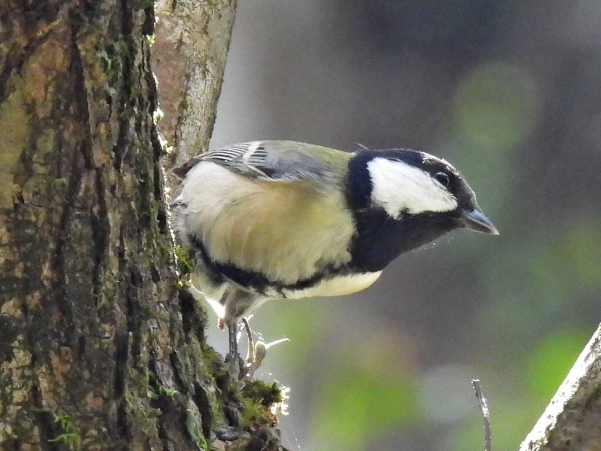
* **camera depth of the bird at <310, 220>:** 0.32 m
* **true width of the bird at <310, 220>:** 0.05 m
